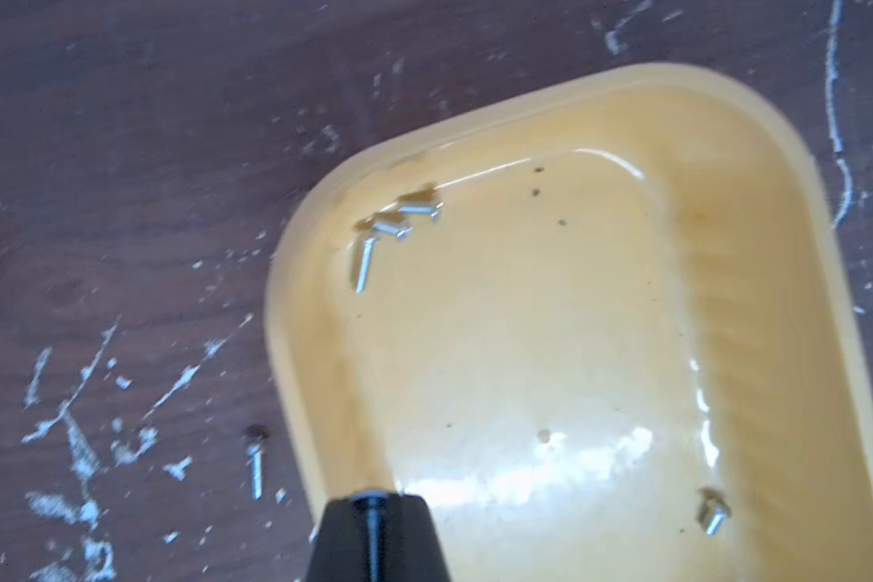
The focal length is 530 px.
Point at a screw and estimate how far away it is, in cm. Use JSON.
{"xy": [368, 239], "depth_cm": 21.8}
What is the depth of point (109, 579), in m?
0.233
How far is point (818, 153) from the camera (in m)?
0.211
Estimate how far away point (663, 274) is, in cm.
21.4
